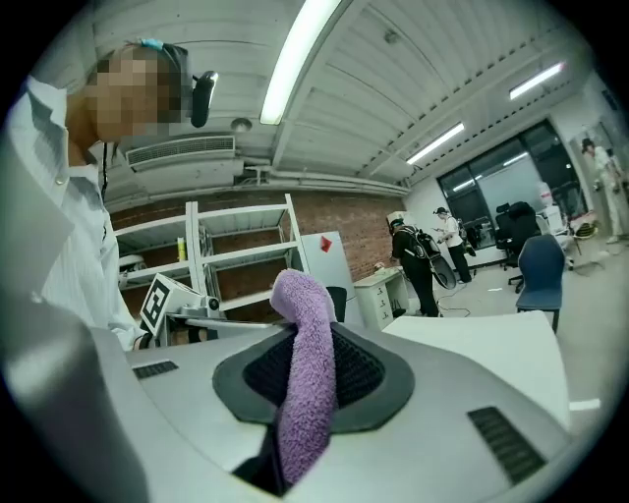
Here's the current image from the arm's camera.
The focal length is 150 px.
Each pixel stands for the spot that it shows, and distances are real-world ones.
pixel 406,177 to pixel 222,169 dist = 4.53 m.
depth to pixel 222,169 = 1.55 m.
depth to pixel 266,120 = 1.07 m.
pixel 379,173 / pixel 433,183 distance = 1.72 m.
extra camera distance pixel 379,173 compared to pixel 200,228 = 1.67 m.
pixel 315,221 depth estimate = 2.51 m.
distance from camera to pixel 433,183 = 3.32 m.
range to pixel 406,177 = 3.70 m.
